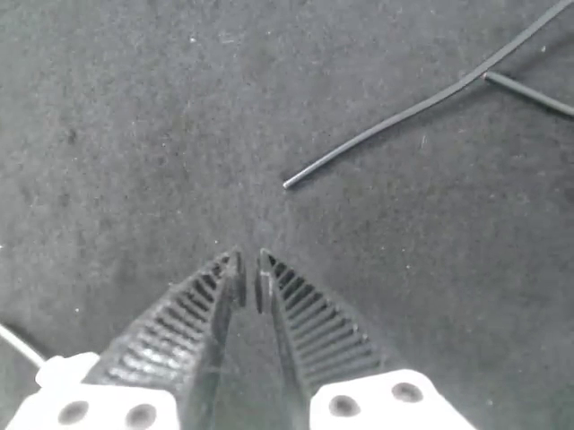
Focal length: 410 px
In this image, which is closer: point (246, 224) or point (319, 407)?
point (319, 407)

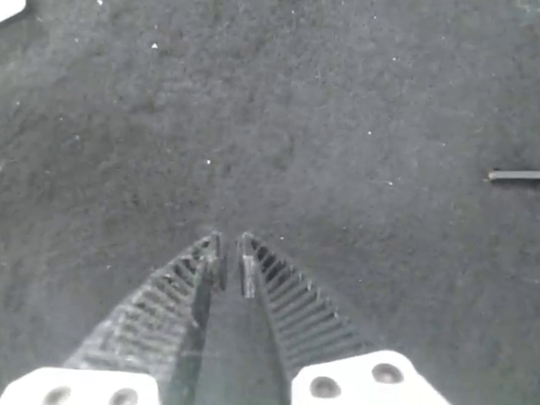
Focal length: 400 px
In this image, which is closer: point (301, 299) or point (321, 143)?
point (301, 299)

